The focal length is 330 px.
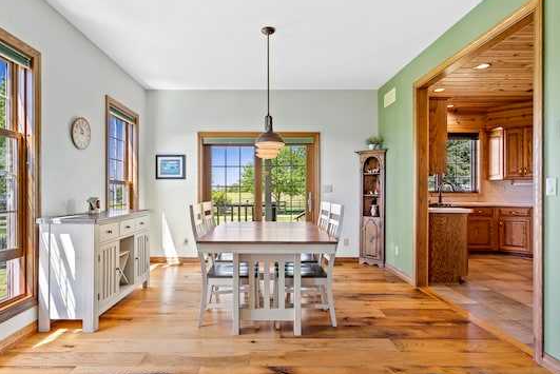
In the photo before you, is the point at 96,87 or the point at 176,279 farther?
the point at 176,279

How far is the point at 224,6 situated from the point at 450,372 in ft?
10.3

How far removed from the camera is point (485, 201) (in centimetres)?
604

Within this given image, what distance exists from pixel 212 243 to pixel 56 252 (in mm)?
1269

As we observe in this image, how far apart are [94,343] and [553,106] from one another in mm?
3492

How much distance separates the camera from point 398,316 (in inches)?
117

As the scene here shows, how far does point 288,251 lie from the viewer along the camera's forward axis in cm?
249

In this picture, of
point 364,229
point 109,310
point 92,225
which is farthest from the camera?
point 364,229

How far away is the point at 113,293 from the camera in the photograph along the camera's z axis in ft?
9.58

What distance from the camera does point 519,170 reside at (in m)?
5.59

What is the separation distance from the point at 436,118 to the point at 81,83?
4.06 m

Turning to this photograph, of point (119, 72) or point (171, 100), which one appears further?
point (171, 100)

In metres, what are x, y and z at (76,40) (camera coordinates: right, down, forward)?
(-1.97, -1.42, 3.05)

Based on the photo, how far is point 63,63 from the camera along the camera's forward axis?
2.87 metres

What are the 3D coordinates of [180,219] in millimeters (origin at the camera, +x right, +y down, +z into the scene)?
(-1535, 502, 4987)

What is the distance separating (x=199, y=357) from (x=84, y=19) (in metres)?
3.01

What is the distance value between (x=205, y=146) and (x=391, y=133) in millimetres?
2770

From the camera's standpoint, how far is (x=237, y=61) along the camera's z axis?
12.6 feet

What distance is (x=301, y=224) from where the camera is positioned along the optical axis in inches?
139

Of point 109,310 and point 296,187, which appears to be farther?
point 296,187

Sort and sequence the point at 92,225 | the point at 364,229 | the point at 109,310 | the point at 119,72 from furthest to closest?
1. the point at 364,229
2. the point at 119,72
3. the point at 109,310
4. the point at 92,225

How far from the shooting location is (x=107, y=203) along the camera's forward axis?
3.68 metres

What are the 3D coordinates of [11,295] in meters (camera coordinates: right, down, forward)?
(-2.05, 0.83, 2.43)
